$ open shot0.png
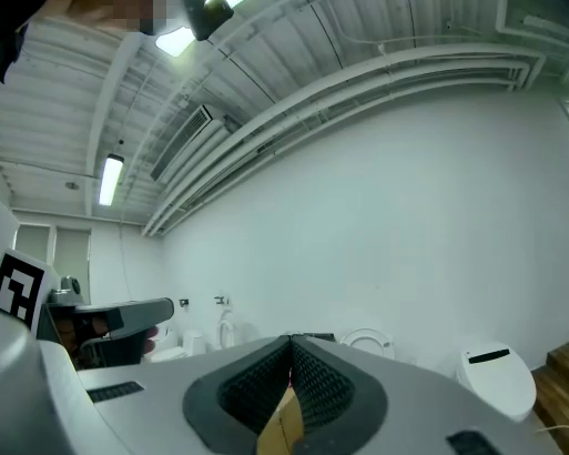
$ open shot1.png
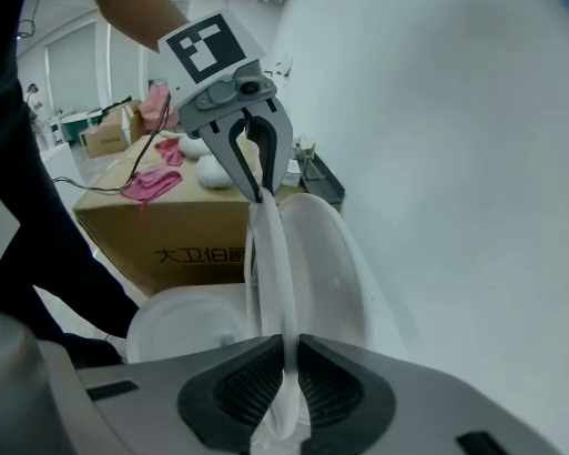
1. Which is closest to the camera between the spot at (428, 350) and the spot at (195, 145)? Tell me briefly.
The spot at (428, 350).
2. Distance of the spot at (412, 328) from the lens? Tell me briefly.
Depth: 0.25 m.
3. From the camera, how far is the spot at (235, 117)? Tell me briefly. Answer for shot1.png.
About 0.16 m.
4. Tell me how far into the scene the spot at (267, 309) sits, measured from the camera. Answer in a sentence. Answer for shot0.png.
Its depth is about 1.54 m.
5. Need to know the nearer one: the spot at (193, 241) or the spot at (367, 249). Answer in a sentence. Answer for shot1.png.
I'd say the spot at (367, 249).
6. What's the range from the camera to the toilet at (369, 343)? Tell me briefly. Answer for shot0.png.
Maybe 0.82 m.
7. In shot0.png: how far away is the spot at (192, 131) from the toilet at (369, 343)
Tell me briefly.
Looks like 2.26 m.
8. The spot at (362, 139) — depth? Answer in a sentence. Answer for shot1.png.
It's about 0.43 m away.
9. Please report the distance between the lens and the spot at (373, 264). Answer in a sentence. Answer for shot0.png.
I'd say 1.12 m.
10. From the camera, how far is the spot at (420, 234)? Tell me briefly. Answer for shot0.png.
0.98 m.
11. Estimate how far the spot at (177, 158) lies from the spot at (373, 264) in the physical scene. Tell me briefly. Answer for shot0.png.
Close to 2.23 m.
